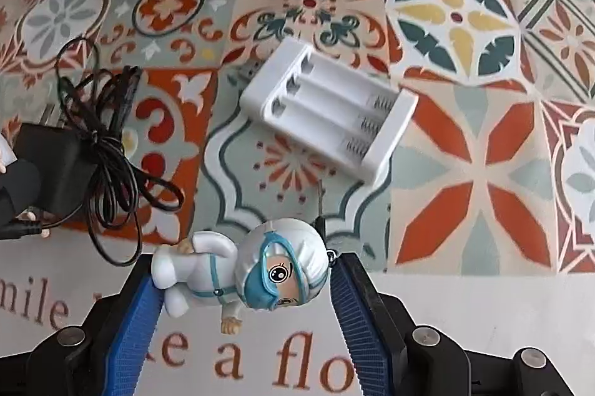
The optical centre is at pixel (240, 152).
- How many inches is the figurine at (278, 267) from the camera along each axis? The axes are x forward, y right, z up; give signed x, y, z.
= (3.9, 0.3, -1.1)
